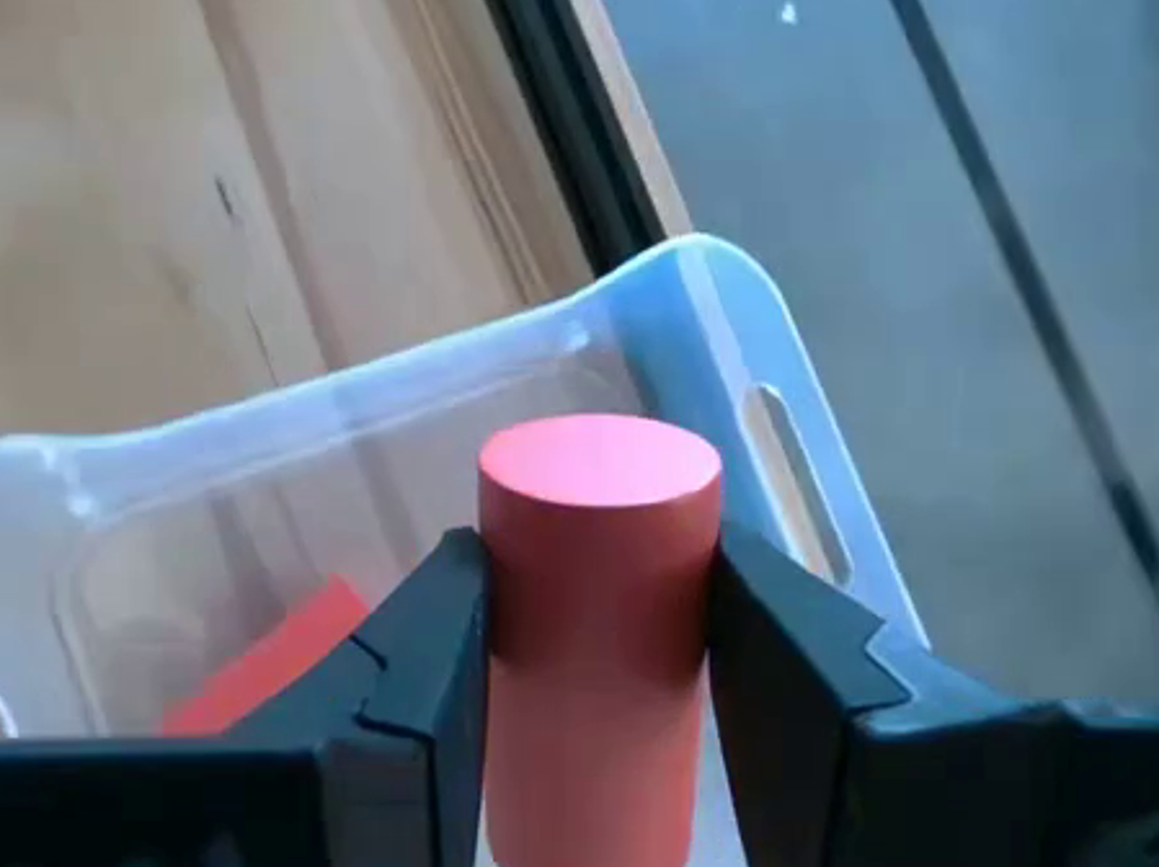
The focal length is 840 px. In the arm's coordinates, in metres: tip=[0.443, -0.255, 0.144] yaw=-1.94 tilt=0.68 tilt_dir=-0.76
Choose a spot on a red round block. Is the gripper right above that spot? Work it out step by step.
Red round block: at (597, 507)
Going straight down, the gripper lands at: (587, 563)
Error right in the picture ≈ -0.009 m
Error up in the picture ≈ 0.003 m
Picture right, in the arm's axes = (cos(yaw), sin(yaw)) = (cos(-1.94), sin(-1.94)) = (-0.361, -0.933)
Picture up, in the arm's axes = (-sin(yaw), cos(yaw)) = (0.933, -0.361)
Move = error right × picture right + error up × picture up = -0.009 × (-0.361, -0.933) + 0.003 × (0.933, -0.361) = (0.006, 0.007) m
Goal = tip + move = (0.443, -0.255) + (0.006, 0.007) = (0.449, -0.248) m
Distance to move = √(0.006² + 0.007²) = 0.009 m
Lined up (within 0.02 m)? 0.009 < 0.02, so yes
